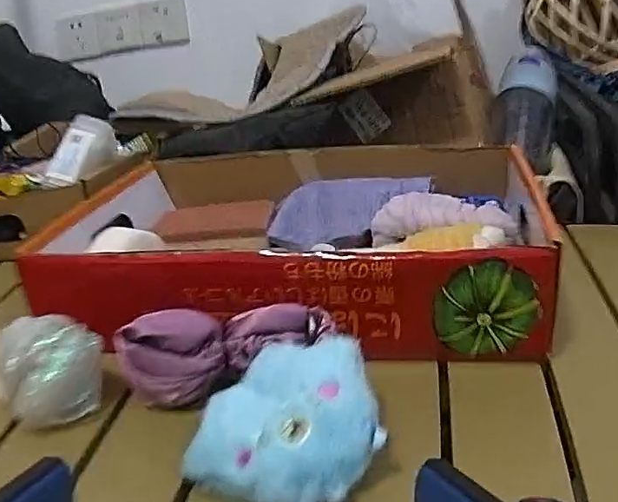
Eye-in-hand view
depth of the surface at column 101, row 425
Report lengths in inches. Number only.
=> 12.9
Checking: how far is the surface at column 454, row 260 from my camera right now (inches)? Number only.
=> 12.9
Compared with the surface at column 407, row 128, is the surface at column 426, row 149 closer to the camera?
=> Yes
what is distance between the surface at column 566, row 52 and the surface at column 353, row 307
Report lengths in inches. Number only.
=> 28.2
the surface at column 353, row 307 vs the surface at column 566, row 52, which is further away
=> surface at column 566, row 52
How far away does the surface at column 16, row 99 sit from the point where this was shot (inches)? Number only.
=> 36.5
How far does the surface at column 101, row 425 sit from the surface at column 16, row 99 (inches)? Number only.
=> 30.3
